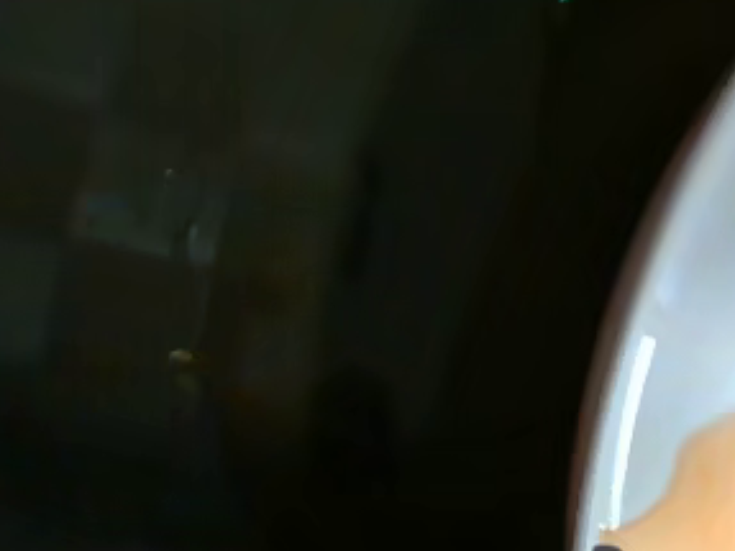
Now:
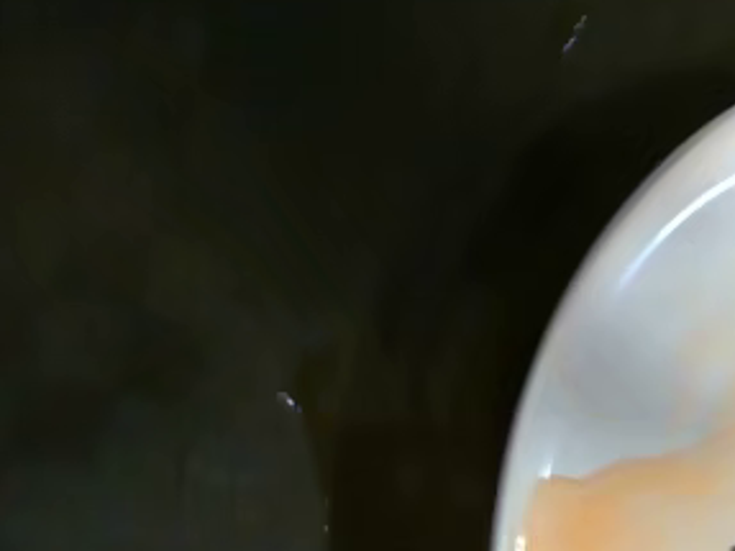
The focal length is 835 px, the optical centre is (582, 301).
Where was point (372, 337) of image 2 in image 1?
[324, 266]
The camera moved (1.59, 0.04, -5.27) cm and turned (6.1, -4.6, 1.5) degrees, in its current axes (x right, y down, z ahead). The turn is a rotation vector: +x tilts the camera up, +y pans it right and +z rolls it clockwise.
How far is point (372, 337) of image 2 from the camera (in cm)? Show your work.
Same point in image 1: (324, 266)
Lens distortion: small
Without the rotation = (324, 266) rotated by (-6.1, 4.6, -1.5) degrees = (396, 361)
Disparity in x = 396 - 372 = 24 px
Pixels from centre = 396 - 582 = -186 px
Depth = (focal length * move right - pixels from centre * move ahead) / disparity = (835 * 1.59 - (-186) * (-5.27)) / 24 = (1327.65 - 980.22) / 24 = 347.43 / 24 = 14.5 cm
